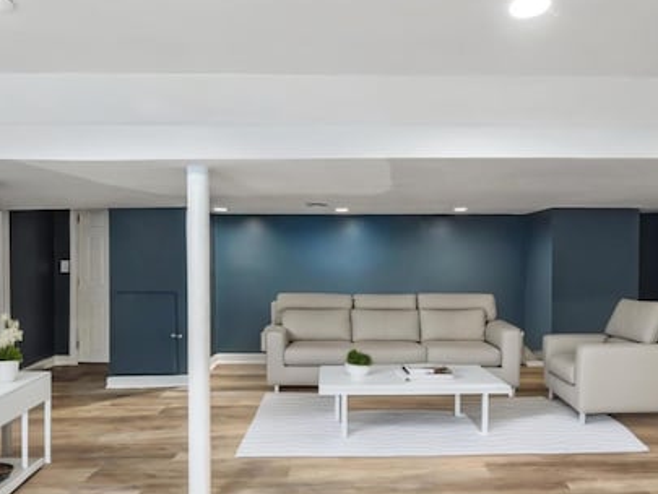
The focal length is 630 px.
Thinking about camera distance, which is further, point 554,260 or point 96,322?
point 96,322

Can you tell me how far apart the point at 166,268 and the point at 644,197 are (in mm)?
4544

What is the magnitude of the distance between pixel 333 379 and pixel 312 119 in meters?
2.53

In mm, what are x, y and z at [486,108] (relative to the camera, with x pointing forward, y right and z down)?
(2730, 701, -616)

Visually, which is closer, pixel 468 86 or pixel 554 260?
pixel 468 86

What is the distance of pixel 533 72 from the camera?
2.46 m

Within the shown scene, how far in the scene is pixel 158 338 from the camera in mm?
6415

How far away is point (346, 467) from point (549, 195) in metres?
2.76

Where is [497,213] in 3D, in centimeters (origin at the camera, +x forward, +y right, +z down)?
(733, 203, -40)

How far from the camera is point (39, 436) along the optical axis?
4.67 m

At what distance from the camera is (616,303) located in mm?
6413

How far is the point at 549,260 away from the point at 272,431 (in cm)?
355

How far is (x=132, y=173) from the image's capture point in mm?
3427

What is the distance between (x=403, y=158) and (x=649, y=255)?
19.4 ft

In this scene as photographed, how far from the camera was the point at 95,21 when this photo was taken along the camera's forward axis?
2.18 m

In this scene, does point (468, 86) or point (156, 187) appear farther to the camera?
point (156, 187)

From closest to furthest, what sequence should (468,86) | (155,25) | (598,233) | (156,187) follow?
(155,25) < (468,86) < (156,187) < (598,233)

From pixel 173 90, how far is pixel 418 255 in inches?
205

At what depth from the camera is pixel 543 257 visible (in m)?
6.75

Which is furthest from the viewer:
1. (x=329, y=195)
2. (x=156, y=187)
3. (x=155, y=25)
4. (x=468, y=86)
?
(x=329, y=195)

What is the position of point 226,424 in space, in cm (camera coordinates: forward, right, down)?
(491, -78, 138)

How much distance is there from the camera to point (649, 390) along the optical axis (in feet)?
14.8

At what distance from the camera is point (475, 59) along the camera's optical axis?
2.36 m
